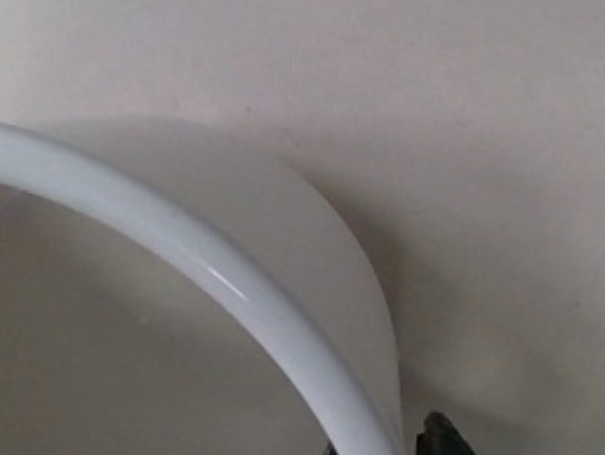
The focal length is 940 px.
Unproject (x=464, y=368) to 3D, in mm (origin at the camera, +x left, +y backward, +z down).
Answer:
(-29, -165, 25)

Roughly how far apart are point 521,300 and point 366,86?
0.046 m

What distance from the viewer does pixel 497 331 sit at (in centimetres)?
16.4

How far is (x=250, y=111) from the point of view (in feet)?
0.536

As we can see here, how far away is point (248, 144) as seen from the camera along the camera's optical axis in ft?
0.537

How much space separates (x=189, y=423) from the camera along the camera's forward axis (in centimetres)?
16.7

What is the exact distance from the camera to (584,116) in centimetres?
16.0

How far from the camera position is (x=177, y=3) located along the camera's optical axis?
163mm

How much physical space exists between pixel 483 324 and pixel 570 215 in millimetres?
24

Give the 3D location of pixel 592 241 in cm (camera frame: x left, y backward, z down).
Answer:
(-5.0, -16.2, 0.2)

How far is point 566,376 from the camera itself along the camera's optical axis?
0.538 ft

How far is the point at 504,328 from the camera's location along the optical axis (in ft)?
0.537

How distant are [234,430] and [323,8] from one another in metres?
0.076

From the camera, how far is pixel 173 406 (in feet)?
0.548

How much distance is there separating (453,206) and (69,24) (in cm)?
7.4

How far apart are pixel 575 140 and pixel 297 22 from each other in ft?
0.170

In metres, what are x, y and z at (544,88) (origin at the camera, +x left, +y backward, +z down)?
(-0.042, -0.160, -0.024)
